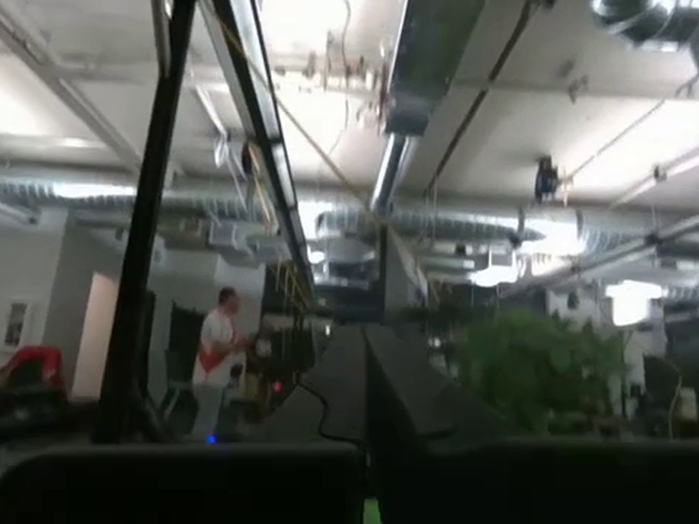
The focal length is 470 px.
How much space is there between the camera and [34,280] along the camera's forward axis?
4815 millimetres

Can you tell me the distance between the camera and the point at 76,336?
5002 mm

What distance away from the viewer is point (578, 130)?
371.6 centimetres

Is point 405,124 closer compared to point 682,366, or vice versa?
point 405,124

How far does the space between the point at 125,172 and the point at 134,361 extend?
4.502 m

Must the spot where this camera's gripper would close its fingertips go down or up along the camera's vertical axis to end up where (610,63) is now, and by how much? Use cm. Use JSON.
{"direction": "up", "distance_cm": 123.7}

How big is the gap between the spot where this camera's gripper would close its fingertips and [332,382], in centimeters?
3.5

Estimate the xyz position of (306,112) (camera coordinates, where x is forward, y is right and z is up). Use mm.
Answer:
(3432, -319, 1087)

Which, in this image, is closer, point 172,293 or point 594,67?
point 594,67

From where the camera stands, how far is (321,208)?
4938 mm

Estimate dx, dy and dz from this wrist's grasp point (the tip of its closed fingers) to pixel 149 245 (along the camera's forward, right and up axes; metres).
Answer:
(0.676, -0.346, 0.048)

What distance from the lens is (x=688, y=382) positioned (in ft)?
14.732

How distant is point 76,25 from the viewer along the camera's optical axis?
273.1cm

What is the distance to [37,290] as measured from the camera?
4.798 metres

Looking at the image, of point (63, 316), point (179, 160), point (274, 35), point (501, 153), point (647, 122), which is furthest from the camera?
point (63, 316)

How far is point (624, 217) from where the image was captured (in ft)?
15.874

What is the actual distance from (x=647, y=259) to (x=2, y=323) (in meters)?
6.767

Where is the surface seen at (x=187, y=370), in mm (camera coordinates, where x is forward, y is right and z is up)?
(4675, -1650, -1100)

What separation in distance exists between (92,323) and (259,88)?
422.7 centimetres

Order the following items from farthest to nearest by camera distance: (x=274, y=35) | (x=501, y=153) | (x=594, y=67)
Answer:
(x=501, y=153) > (x=594, y=67) > (x=274, y=35)

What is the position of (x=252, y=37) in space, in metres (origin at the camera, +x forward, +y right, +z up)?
(1.806, -0.377, 0.872)

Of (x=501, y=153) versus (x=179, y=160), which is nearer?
(x=501, y=153)

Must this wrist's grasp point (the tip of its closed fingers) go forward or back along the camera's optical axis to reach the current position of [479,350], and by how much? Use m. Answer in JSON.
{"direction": "forward", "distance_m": 0.562}

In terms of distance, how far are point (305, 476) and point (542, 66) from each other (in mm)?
3505

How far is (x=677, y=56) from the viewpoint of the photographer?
2901mm

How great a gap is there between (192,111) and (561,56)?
8.725ft

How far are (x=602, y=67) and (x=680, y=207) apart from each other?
8.011 feet
